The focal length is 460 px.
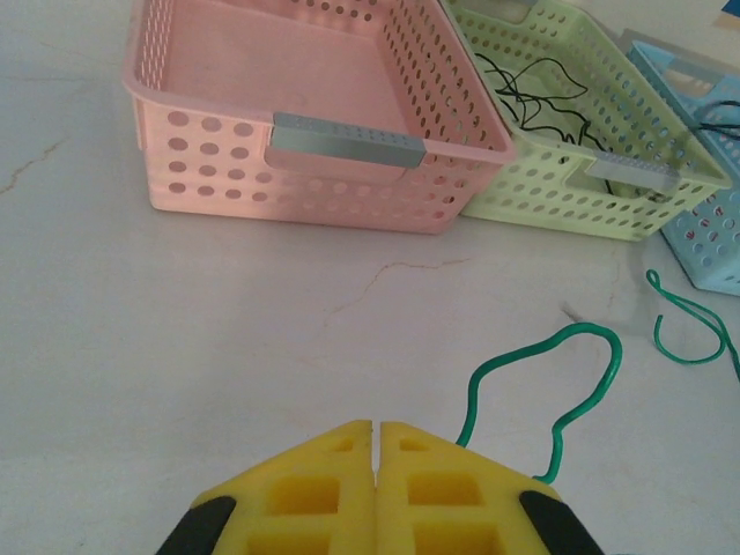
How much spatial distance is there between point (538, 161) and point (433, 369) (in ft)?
0.50

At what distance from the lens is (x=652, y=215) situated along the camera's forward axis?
36.7cm

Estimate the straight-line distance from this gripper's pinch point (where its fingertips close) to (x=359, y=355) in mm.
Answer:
155

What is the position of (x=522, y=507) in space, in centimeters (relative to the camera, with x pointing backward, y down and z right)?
(-6.1, 3.1, 2.0)

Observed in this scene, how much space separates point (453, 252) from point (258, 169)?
0.488 ft

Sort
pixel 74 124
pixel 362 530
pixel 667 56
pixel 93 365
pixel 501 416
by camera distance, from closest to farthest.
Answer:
1. pixel 362 530
2. pixel 93 365
3. pixel 501 416
4. pixel 74 124
5. pixel 667 56

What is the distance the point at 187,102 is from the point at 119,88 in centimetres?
15.5

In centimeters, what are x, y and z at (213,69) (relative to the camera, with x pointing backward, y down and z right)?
(-35.0, -16.0, -12.2)

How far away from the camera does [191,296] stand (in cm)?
23.6

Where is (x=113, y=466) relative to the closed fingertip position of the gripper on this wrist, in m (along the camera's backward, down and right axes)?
(-0.088, 0.041, -0.105)

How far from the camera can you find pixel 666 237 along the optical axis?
0.42m

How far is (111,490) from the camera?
17.6cm

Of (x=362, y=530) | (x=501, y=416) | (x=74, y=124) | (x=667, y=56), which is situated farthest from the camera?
(x=667, y=56)

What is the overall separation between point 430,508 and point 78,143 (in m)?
0.30

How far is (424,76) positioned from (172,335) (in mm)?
281

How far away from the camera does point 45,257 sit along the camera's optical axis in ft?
0.73

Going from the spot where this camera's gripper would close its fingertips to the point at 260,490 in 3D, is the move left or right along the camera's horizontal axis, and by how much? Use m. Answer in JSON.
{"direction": "left", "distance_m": 0.018}

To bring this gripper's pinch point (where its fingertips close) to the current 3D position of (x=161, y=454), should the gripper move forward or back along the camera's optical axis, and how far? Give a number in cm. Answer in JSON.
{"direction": "forward", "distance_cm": 9.6}

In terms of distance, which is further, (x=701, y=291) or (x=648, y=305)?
(x=701, y=291)

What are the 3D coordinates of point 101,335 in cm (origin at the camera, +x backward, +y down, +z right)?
(-21.0, 2.7, -12.5)

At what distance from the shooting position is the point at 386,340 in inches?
10.20

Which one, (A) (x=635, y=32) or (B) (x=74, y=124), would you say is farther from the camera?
(A) (x=635, y=32)

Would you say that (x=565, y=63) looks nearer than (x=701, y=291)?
No

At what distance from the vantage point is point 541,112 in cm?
48.9

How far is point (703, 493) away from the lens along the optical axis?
26.7cm

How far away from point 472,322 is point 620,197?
16.9 centimetres

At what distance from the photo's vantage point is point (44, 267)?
0.22 m
